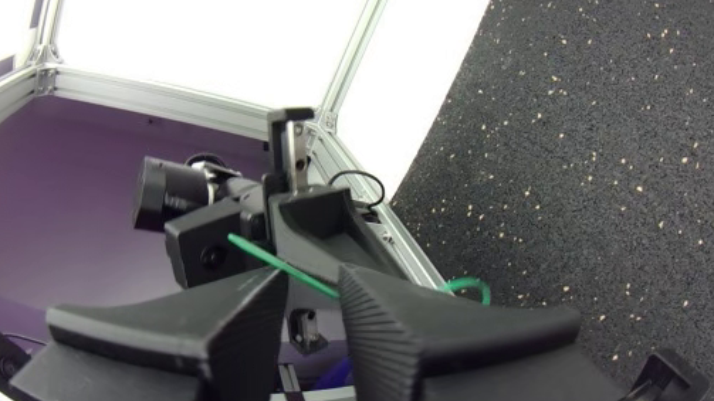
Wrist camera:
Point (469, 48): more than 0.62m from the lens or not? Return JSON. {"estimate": false}
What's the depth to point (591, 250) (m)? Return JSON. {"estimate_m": 0.255}
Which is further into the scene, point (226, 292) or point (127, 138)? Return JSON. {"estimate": "point (127, 138)"}
